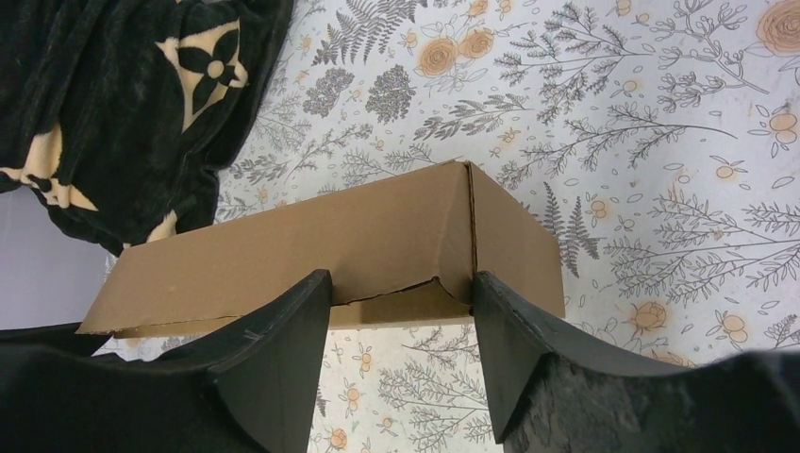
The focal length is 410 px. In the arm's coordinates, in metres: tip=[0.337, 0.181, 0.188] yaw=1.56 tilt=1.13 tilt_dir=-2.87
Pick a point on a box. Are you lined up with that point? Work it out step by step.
Box: pixel (404, 233)
Where the gripper would land if lowered vertically: (401, 281)
Error right in the picture ~ 0.001 m
Error up in the picture ~ 0.018 m
Picture right, in the arm's axes = (cos(yaw), sin(yaw)) = (cos(1.56), sin(1.56)) = (0.011, 1.000)
Picture up, in the arm's axes = (-sin(yaw), cos(yaw)) = (-1.000, 0.011)
Move = error right * picture right + error up * picture up = 0.001 * (0.011, 1.000) + 0.018 * (-1.000, 0.011) = (-0.018, 0.001) m
New position = tip + move = (0.337, 0.181) + (-0.018, 0.001) = (0.319, 0.182) m
Length of the move = sqrt((-0.018)**2 + 0.001**2) = 0.018 m
Lined up (within 0.02 m)? 0.018 < 0.02, so yes
